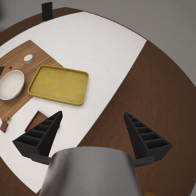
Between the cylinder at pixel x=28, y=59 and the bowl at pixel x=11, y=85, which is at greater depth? I think the cylinder.
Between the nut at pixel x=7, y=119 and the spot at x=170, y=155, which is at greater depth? I think the spot at x=170, y=155.
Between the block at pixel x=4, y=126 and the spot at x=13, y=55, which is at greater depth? I think the spot at x=13, y=55.
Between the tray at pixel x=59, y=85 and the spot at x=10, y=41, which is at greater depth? I think the spot at x=10, y=41.
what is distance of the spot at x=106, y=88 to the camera I'd say 41.3 cm.
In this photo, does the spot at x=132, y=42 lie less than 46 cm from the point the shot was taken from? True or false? False.
